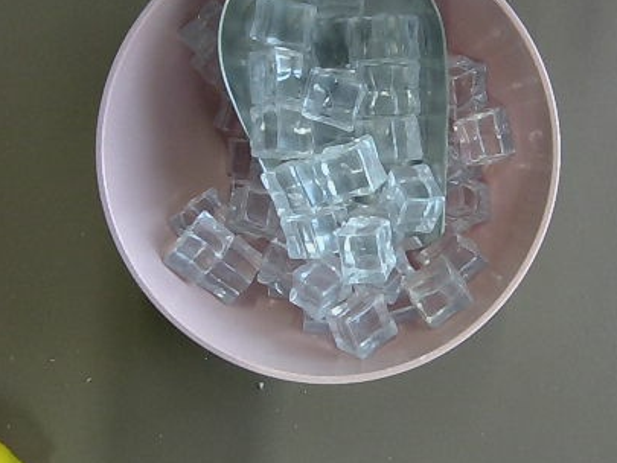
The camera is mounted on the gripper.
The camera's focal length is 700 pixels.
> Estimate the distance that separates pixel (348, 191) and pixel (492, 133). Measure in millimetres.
81
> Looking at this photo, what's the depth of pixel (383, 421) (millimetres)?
401
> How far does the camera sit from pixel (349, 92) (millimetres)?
304
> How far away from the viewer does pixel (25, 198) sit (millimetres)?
412
